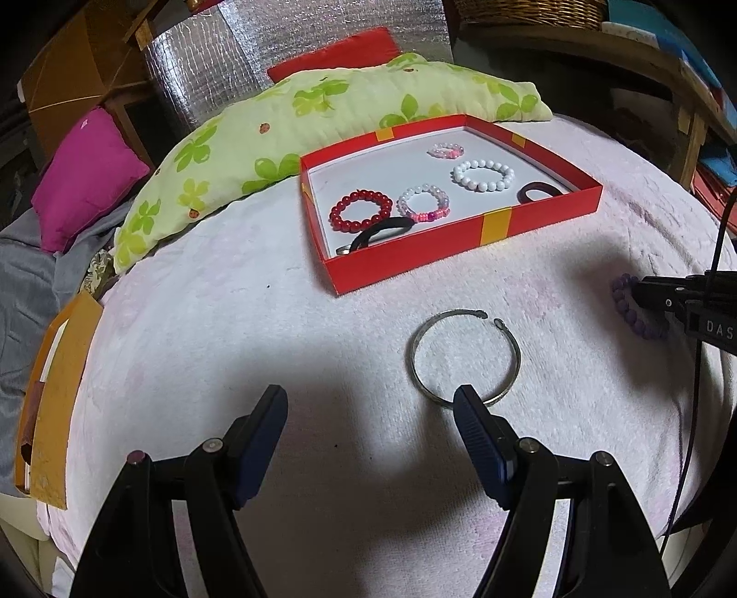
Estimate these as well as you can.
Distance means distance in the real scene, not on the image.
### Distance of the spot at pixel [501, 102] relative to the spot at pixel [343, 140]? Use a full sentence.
The distance separating the spot at pixel [343, 140] and the spot at pixel [501, 102] is roughly 30 cm.

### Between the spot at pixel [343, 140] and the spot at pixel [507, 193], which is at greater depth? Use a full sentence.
Out of the spot at pixel [343, 140] and the spot at pixel [507, 193], the one further from the camera is the spot at pixel [343, 140].

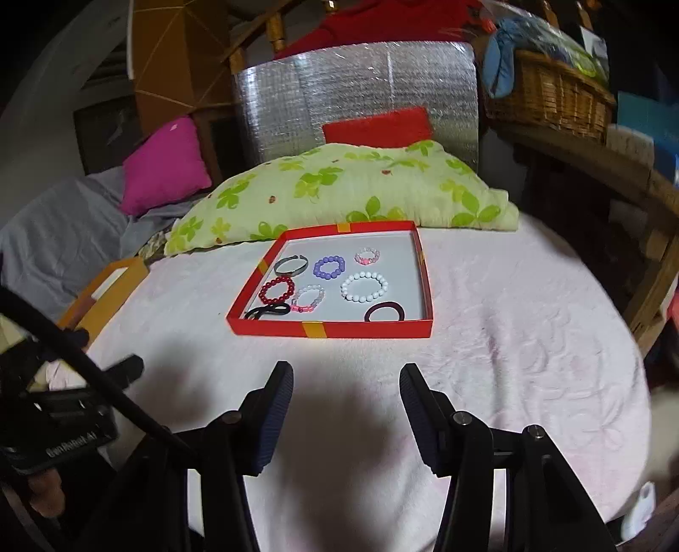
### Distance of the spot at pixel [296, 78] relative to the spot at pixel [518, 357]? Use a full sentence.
The distance separating the spot at pixel [518, 357] and the spot at pixel [296, 78] is roughly 117 cm.

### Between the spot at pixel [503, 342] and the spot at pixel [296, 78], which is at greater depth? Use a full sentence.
Out of the spot at pixel [503, 342] and the spot at pixel [296, 78], the one further from the camera is the spot at pixel [296, 78].

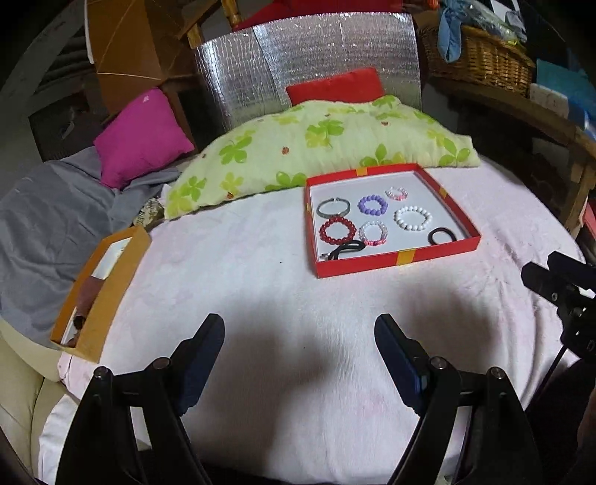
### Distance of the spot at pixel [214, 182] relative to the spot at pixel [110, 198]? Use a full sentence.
The distance separating the spot at pixel [110, 198] and the spot at pixel [214, 182] is roughly 43 cm.

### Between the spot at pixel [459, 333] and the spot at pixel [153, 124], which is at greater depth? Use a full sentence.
Out of the spot at pixel [459, 333] and the spot at pixel [153, 124], the one further from the camera is the spot at pixel [153, 124].

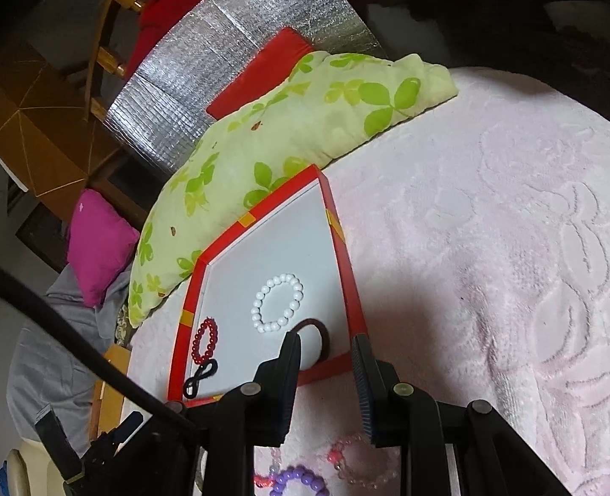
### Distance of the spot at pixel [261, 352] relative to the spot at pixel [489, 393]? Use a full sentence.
The distance separating the spot at pixel [489, 393] and the spot at pixel [261, 352] is roughly 20 cm.

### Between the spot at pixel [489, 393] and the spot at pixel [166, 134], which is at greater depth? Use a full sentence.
Out of the spot at pixel [489, 393] and the spot at pixel [166, 134], the one further from the camera is the spot at pixel [166, 134].

